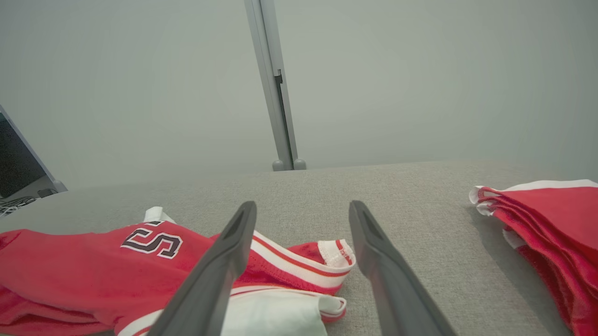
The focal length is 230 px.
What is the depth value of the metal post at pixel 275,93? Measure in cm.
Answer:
65.6cm
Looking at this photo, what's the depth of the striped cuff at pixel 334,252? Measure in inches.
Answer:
6.9in
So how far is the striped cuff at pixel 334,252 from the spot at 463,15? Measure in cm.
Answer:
63.3cm
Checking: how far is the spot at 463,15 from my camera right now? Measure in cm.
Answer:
48.8cm
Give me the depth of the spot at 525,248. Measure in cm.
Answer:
19.9cm
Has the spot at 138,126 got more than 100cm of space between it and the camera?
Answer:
No
